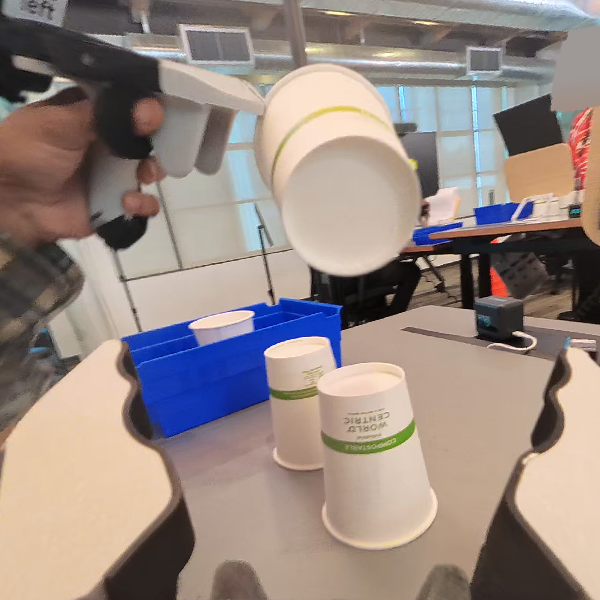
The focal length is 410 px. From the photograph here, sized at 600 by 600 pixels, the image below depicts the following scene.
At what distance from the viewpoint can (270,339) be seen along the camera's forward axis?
54.2cm

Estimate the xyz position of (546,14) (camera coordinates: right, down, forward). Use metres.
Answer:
(2.704, -3.017, 4.591)

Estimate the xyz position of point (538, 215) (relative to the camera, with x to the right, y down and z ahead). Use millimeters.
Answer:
(1228, -414, 2016)

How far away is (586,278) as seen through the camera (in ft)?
7.574

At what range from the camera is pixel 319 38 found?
5294 mm

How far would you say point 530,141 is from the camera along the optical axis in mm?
1970

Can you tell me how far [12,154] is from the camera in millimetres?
260

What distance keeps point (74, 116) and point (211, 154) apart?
77 mm

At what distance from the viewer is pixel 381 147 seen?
0.556 ft

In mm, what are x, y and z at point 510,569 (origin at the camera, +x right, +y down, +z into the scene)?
(36, 46, 60)

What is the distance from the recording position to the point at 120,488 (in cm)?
7.1

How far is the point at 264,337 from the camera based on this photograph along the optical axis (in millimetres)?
537

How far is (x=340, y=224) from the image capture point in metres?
0.182
